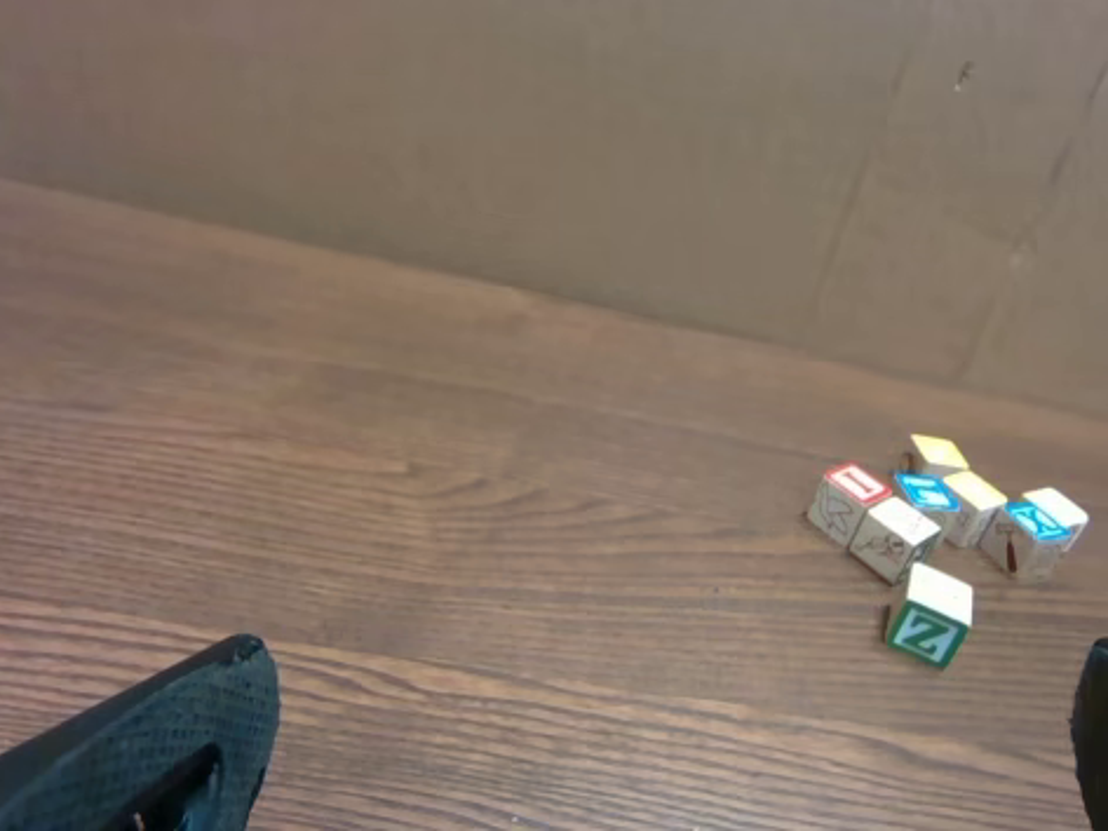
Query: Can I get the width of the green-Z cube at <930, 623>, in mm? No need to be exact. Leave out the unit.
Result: 31
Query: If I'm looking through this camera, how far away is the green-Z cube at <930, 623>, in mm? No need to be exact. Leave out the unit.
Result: 345
